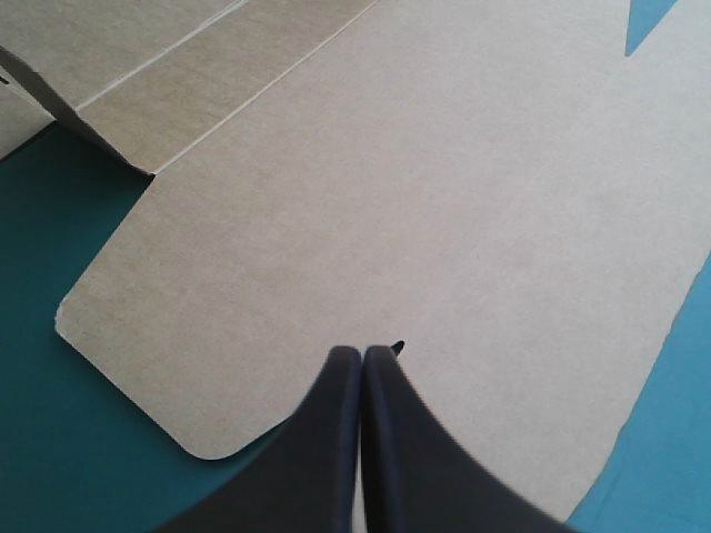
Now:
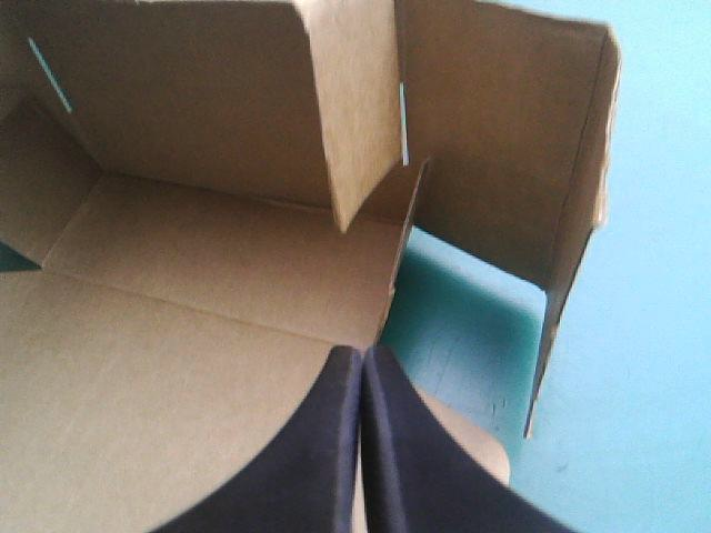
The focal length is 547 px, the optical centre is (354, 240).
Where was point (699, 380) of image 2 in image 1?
out of view
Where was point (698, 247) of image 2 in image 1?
out of view
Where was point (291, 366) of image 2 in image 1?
[283, 203]
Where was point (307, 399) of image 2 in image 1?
on the gripper
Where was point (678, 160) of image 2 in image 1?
out of view
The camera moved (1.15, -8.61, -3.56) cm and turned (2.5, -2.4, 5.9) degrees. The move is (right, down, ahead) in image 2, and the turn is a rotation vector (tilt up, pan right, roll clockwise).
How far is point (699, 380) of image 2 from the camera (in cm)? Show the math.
In image 1: out of view, so can't triangulate
Depth ≈ 33.0 cm
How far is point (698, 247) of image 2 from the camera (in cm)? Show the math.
In image 1: out of view, so can't triangulate
Depth ≈ 38.2 cm
